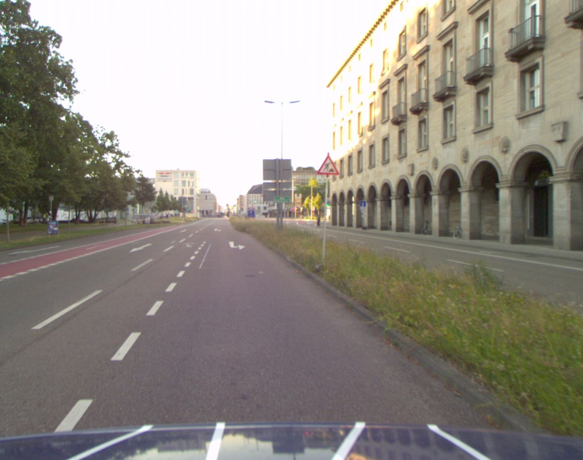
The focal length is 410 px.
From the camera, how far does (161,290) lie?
8898mm

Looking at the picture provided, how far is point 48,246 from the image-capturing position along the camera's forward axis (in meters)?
21.7

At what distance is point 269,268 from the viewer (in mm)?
12382

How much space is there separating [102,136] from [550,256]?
54.8 metres

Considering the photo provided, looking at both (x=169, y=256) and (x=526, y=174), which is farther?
(x=526, y=174)

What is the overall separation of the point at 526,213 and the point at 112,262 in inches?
966

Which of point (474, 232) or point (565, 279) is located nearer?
point (565, 279)

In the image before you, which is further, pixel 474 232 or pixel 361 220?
pixel 361 220

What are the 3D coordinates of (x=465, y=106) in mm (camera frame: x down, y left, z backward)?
(-7645, -10252, -27356)

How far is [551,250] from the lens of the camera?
21.2 meters

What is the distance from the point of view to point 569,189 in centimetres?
1997

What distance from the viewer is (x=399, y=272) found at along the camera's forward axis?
9.81m

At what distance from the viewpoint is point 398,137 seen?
122 feet

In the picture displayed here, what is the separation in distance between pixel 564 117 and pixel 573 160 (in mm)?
1994

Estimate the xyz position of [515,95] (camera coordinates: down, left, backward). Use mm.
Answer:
(-6823, -10941, -23005)

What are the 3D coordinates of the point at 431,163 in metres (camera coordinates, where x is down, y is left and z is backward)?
(-4.80, -9.55, -31.76)

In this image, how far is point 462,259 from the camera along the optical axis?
17222 millimetres

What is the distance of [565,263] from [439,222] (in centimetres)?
1362

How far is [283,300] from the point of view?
7940mm

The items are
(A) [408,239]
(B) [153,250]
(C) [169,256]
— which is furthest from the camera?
(A) [408,239]

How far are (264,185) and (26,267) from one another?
1747cm

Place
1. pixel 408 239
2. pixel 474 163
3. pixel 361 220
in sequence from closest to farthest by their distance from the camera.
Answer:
pixel 474 163
pixel 408 239
pixel 361 220

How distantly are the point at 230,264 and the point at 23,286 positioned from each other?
20.1 ft
